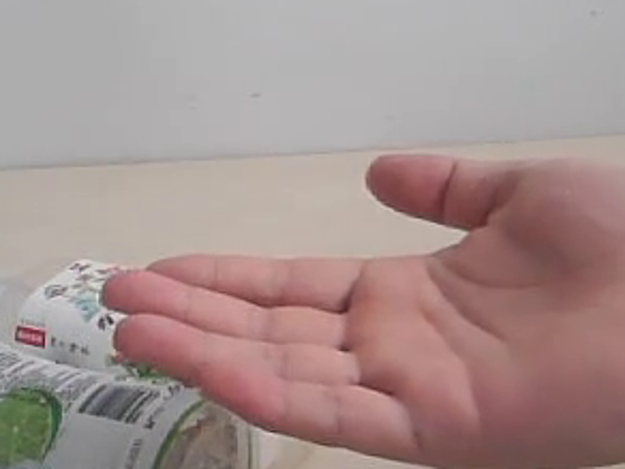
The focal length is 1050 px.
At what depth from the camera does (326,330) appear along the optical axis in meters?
0.260

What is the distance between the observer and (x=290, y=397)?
24.0 cm

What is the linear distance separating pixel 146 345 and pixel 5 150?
48.0 cm

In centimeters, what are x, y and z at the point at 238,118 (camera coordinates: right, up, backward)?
(-4.8, 7.4, -67.9)

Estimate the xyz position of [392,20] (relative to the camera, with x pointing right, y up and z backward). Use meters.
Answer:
(0.048, 0.128, -0.638)

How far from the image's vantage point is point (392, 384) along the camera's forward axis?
0.240 metres

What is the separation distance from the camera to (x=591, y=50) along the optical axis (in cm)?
63.9

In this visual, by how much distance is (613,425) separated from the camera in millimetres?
229

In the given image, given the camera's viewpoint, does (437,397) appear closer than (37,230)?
Yes

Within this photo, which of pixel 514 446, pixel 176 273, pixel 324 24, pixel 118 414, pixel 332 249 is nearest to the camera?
pixel 514 446

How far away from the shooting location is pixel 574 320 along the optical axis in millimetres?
237

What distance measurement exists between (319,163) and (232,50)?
0.089m

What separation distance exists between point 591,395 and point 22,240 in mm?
455

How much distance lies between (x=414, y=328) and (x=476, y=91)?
0.429 metres

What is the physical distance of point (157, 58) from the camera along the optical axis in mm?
661

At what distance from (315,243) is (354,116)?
0.393ft

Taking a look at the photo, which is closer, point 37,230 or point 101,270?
point 101,270

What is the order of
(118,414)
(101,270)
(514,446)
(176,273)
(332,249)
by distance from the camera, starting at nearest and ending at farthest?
(514,446) → (176,273) → (118,414) → (101,270) → (332,249)

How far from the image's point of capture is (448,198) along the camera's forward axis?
27.9cm

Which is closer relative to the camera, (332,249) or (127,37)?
(332,249)

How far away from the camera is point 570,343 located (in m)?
0.233

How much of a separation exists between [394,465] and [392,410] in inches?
7.84

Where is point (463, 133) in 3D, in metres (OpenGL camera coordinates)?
(0.095, 0.063, -0.674)
